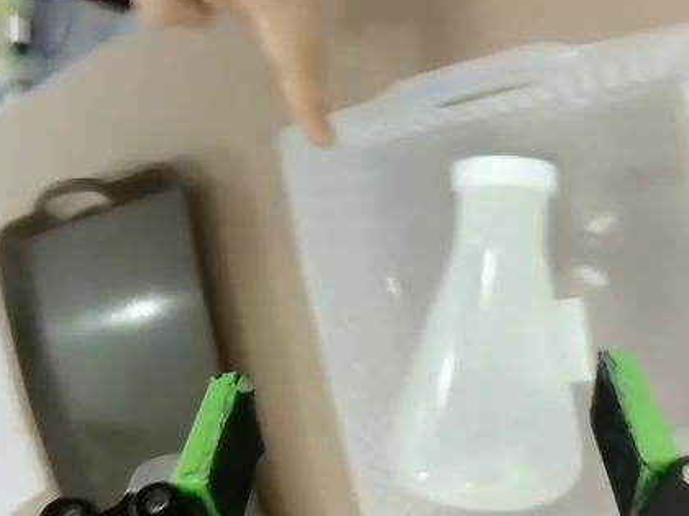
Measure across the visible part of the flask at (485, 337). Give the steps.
Physical span: about 16.9 cm
Endpoints: (485, 158), (485, 510)
Span in pixels = 510 - 158 = 352 px
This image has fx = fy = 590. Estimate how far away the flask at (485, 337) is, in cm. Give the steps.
Depth = focal length * physical span / span in pixels = 590 * 16.9 / 352 = 28.3 cm
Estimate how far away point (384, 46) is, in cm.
35.3
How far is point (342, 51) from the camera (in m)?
0.36
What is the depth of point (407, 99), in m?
0.27
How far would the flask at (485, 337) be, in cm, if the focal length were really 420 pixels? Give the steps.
Depth = focal length * physical span / span in pixels = 420 * 16.9 / 352 = 20.2 cm
